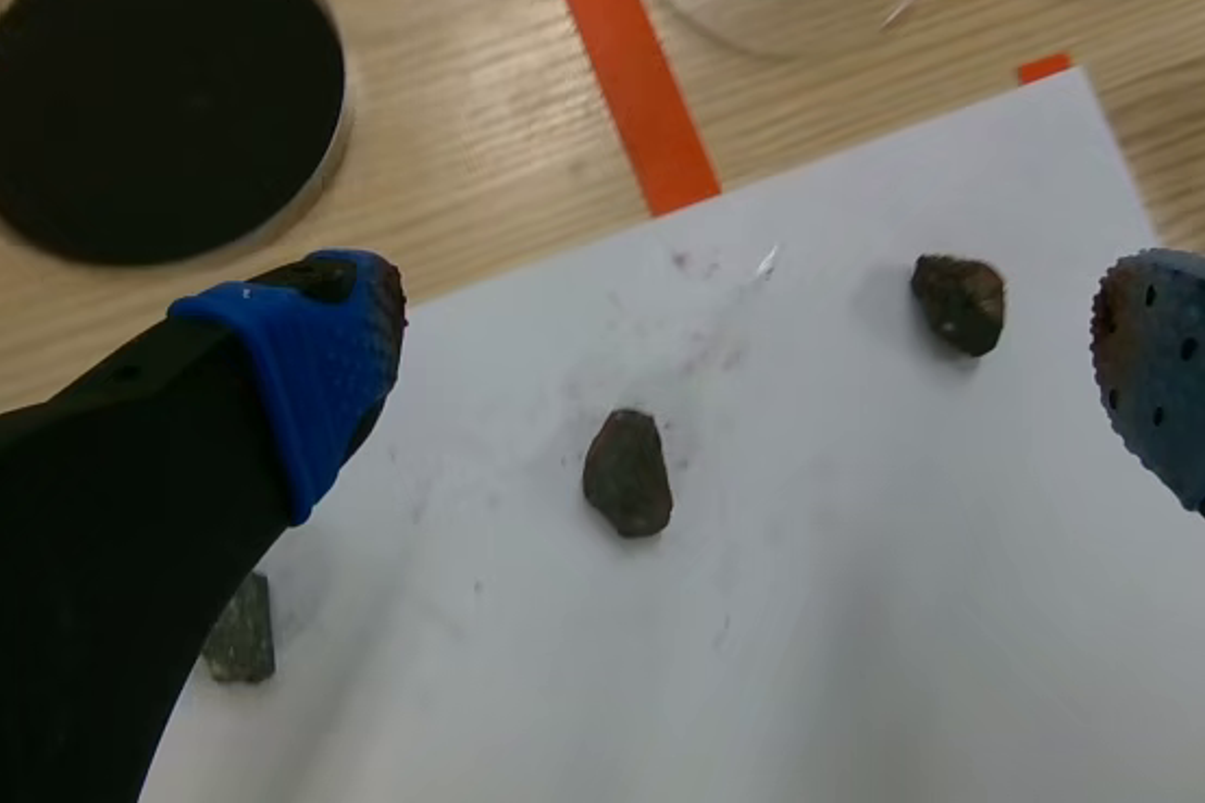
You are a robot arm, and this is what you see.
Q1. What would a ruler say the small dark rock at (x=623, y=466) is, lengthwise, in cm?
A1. 2.9

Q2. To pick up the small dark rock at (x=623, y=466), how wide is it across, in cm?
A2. 1.9

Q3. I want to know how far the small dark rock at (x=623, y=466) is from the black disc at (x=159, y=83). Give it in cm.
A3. 14.1

